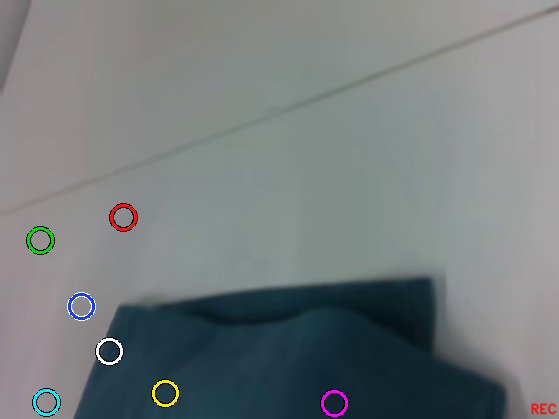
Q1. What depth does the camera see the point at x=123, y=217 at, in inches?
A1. around 18.1 in

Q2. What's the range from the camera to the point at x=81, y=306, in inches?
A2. around 17.7 in

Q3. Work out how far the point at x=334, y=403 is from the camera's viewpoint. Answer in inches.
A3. around 9.2 in

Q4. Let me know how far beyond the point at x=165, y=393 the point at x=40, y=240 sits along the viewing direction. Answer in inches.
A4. around 9.5 in

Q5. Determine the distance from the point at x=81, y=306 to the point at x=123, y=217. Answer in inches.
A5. around 3.2 in

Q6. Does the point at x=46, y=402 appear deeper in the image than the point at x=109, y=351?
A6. yes

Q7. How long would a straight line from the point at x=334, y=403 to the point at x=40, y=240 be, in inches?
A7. around 16.1 in

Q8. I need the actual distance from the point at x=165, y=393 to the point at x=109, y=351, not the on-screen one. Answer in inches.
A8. around 3.6 in

